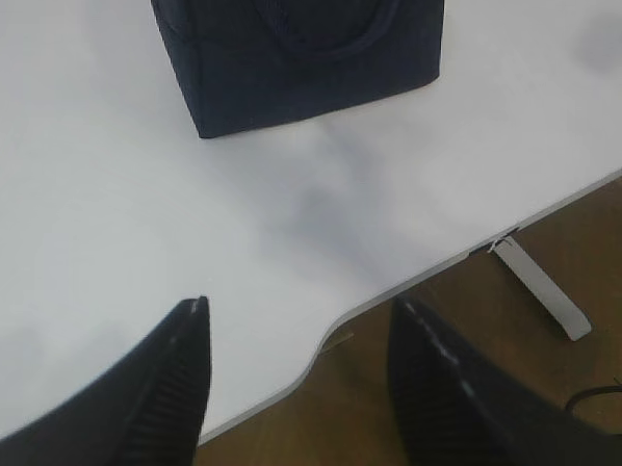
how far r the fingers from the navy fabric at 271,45 318 mm
